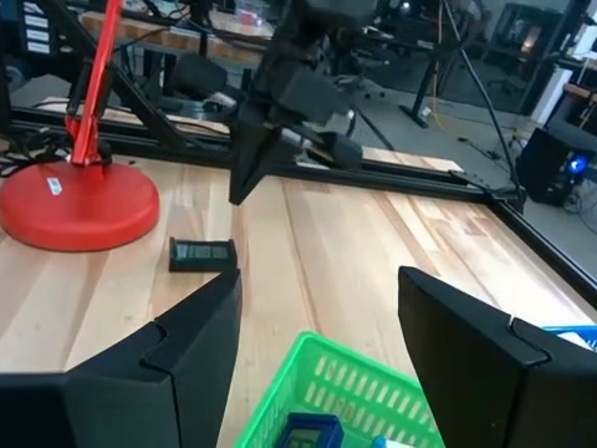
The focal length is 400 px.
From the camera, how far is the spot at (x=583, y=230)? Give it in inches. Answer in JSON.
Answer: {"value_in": 114.1}
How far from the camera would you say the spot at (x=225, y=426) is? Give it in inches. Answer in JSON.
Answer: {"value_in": 10.2}
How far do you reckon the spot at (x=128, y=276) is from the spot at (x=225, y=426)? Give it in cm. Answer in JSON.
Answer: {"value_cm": 15.9}
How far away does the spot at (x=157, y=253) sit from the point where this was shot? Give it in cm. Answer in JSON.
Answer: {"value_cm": 38.6}
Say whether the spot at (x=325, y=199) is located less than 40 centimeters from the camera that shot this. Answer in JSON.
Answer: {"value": false}
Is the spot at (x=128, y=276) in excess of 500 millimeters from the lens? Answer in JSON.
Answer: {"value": false}
